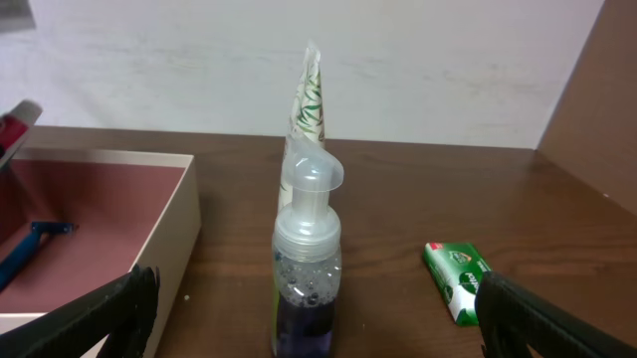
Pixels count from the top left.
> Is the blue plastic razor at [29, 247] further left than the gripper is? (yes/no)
Yes.
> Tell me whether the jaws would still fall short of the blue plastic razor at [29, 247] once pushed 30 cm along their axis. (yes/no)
No.
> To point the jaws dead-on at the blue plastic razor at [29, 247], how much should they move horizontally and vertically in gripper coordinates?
Left 27.9 cm / down 11.9 cm.
